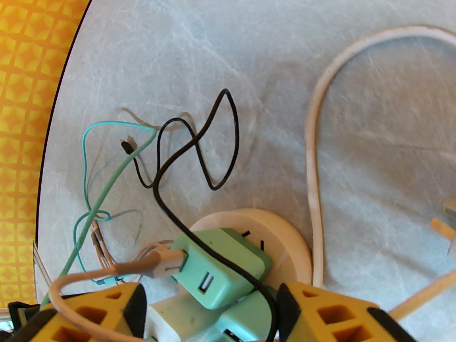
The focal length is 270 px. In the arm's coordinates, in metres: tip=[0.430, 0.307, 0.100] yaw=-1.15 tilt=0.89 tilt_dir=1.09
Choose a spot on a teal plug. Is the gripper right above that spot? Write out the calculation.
Teal plug: at (247, 321)
Where the gripper would land: (252, 269)
Error right in the image ≈ 0.002 m
Error up in the image ≈ -0.026 m
Image right, in the arm's axes = (cos(yaw), sin(yaw)) = (cos(-1.15), sin(-1.15)) = (0.408, -0.913)
Image up, in the arm's axes = (-sin(yaw), cos(yaw)) = (0.913, 0.408)
Move = error right · image right + error up · image up = 0.002 · (0.408, -0.913) + (-0.026) · (0.913, 0.408) = (-0.023, -0.012) m
Target = tip + move = (0.430, 0.307) + (-0.023, -0.012) = (0.407, 0.295) m
Distance to move = √((-0.023)² + (-0.012)²) = 0.026 m
Lined up (within 0.02 m)? 0.026 ≥ 0.02, so no
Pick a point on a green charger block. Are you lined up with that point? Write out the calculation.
Green charger block: at (215, 285)
Where the gripper would land: (252, 269)
Error right in the image ≈ -0.013 m
Error up in the image ≈ -0.006 m
Image right, in the arm's axes = (cos(yaw), sin(yaw)) = (cos(-1.15), sin(-1.15)) = (0.408, -0.913)
Image up, in the arm's axes = (-sin(yaw), cos(yaw)) = (0.913, 0.408)
Move = error right · image right + error up · image up = -0.013 · (0.408, -0.913) + (-0.006) · (0.913, 0.408) = (-0.011, 0.009) m
Target = tip + move = (0.430, 0.307) + (-0.011, 0.009) = (0.419, 0.316) m
Distance to move = √((-0.011)² + 0.009²) = 0.014 m
Lined up (within 0.02 m)? 0.014 < 0.02, so yes
